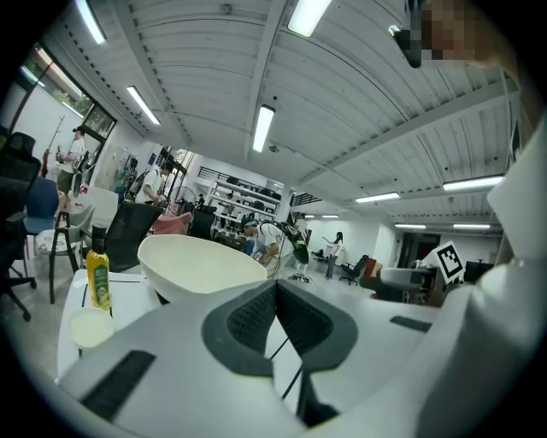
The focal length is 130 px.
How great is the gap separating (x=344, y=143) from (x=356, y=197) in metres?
2.51

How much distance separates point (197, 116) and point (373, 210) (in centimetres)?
629.8

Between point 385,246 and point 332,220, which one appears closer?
point 385,246

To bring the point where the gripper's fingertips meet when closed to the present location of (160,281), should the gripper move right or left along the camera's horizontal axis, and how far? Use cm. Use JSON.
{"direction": "left", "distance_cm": 18.1}

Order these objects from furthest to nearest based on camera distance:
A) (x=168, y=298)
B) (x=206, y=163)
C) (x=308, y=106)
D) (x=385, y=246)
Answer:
1. (x=206, y=163)
2. (x=385, y=246)
3. (x=308, y=106)
4. (x=168, y=298)

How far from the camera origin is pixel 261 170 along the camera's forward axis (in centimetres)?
381.6

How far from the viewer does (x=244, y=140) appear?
8.897ft

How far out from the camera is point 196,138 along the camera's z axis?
2.92 meters

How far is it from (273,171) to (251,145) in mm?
1188

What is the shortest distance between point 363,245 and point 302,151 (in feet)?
13.86

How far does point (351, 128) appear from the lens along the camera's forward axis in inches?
62.99

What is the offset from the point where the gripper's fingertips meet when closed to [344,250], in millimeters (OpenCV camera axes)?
(2955, 1300, 4829)

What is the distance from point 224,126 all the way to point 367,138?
2.74 meters

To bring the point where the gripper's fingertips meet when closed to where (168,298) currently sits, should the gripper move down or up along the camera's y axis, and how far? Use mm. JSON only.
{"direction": "down", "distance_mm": 84}

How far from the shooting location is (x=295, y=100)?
1.45 meters

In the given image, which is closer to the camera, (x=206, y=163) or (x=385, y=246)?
(x=385, y=246)

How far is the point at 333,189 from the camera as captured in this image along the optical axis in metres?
3.98

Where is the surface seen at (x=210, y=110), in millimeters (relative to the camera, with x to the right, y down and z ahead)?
(-1205, -2039, 1883)

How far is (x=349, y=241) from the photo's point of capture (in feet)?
15.95

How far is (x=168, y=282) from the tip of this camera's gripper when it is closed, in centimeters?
16.9

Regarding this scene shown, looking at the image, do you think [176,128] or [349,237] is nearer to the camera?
[176,128]

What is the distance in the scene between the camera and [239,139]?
2.67 metres

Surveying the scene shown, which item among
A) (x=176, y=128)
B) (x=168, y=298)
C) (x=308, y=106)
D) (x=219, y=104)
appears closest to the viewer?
(x=168, y=298)

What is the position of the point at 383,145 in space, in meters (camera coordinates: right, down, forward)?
(1.658, -1.099, 1.460)

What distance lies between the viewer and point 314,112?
157.0cm

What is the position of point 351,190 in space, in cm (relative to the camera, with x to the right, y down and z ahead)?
(238.2, -85.3, 357.9)

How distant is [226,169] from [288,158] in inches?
129.82
